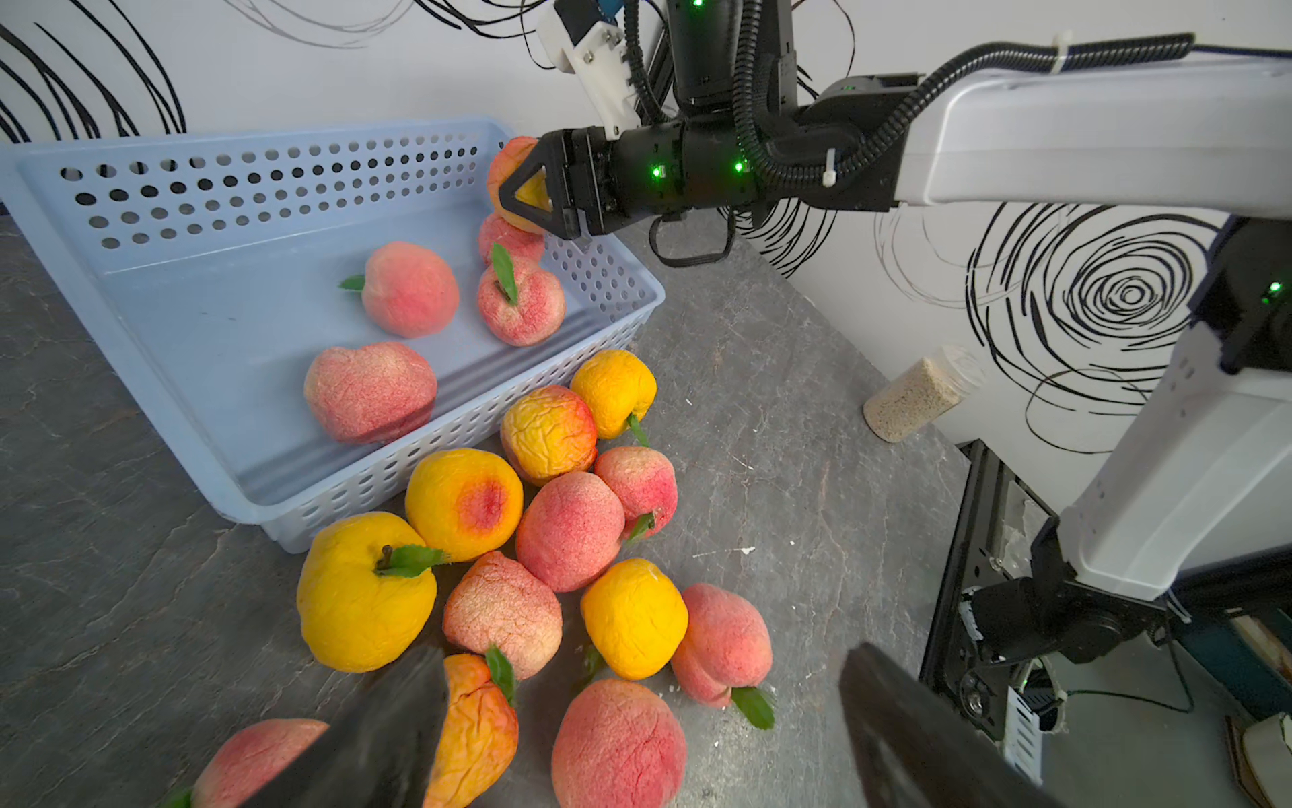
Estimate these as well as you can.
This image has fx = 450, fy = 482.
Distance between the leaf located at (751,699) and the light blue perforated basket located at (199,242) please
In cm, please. It comes to 48.6 cm.
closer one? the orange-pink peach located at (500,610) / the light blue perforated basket It's the orange-pink peach.
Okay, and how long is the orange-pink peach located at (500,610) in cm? About 6.7 cm.
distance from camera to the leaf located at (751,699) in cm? 27.3 cm.
